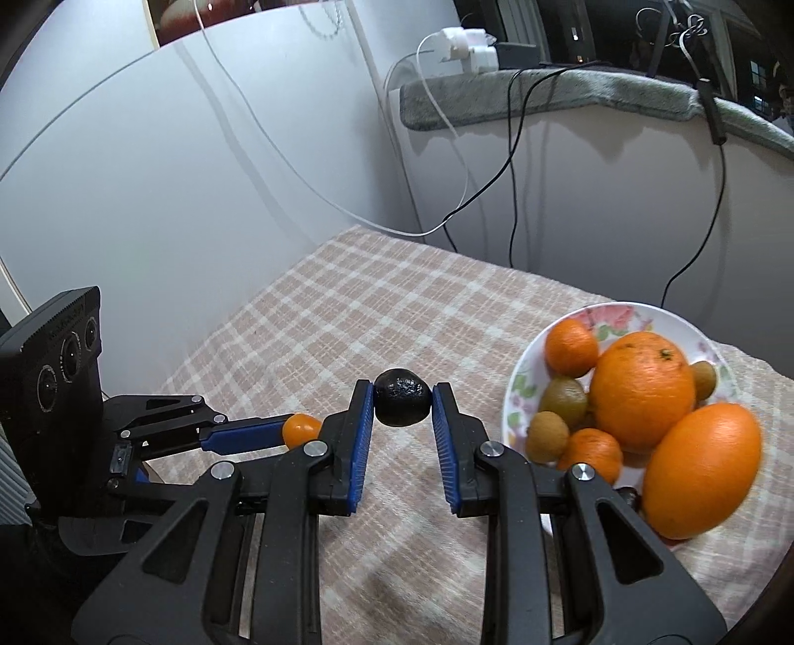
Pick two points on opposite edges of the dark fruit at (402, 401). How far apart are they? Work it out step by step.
Actual size: about 2.4 cm
Opposite edges: (402, 368), (402, 427)
Size in pixels = 427 - 368 = 59 px
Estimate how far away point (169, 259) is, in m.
0.300
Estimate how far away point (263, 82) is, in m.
0.293
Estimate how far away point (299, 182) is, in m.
0.398
